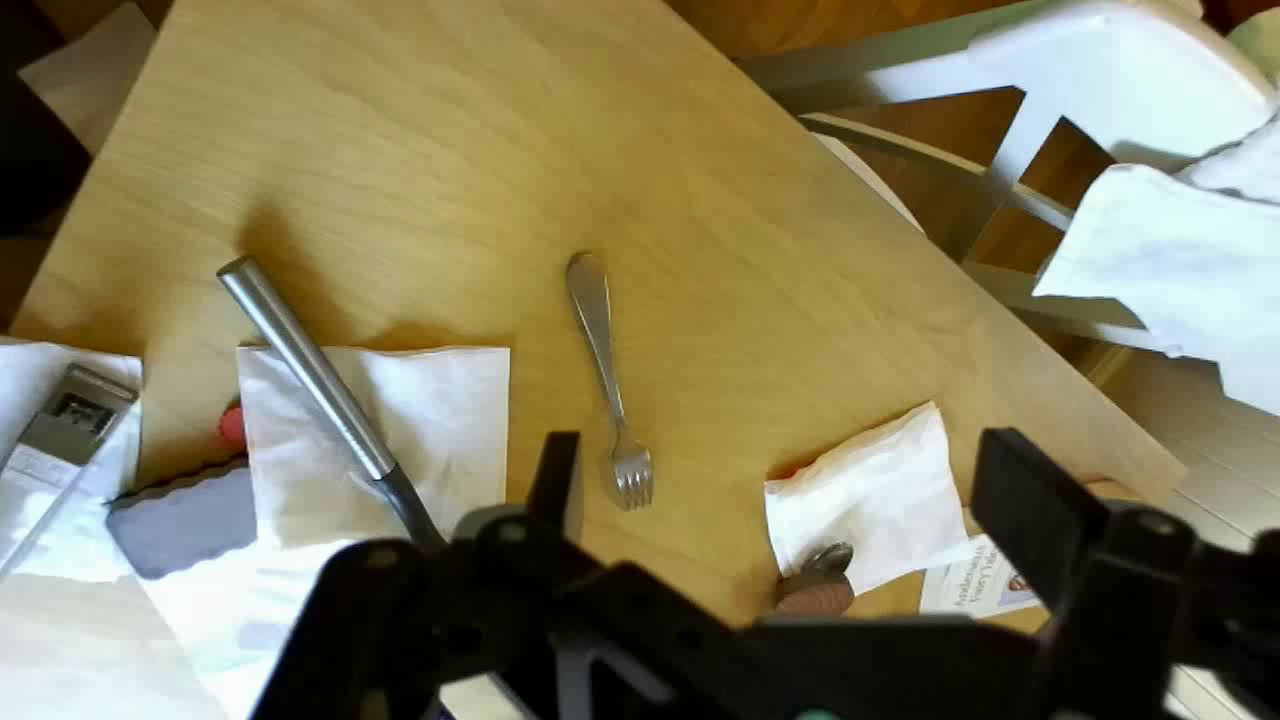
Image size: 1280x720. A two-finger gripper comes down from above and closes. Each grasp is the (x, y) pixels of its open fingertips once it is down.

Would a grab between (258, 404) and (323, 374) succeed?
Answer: No

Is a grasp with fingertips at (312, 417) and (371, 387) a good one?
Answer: Yes

